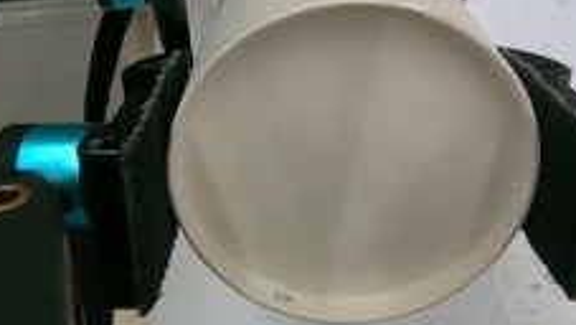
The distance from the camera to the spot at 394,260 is 3.4 in.
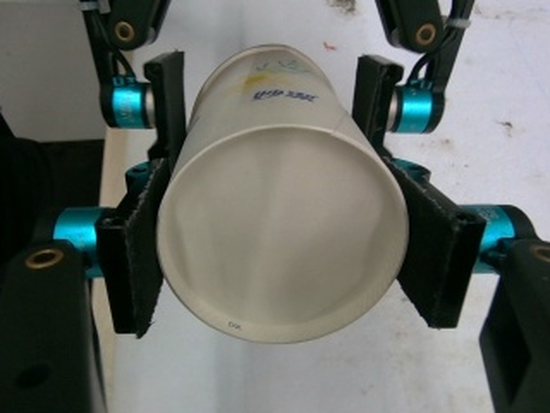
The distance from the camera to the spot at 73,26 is 41.8 in.
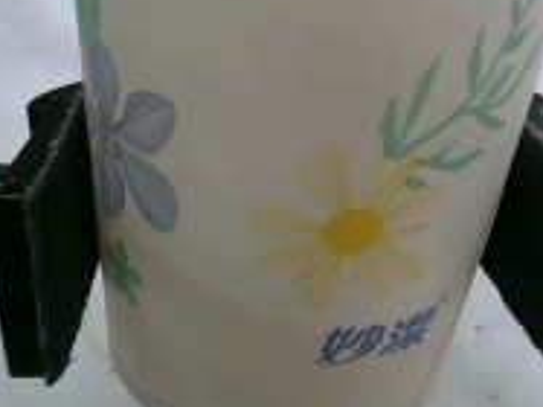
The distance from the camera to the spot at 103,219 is 3.4 in.
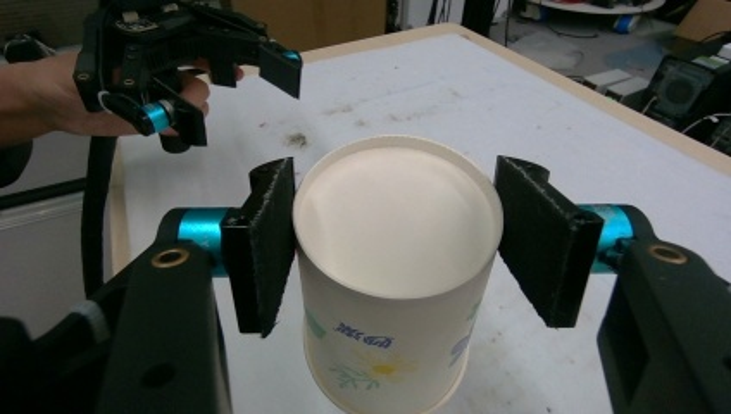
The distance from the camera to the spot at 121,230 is 12.0 in.
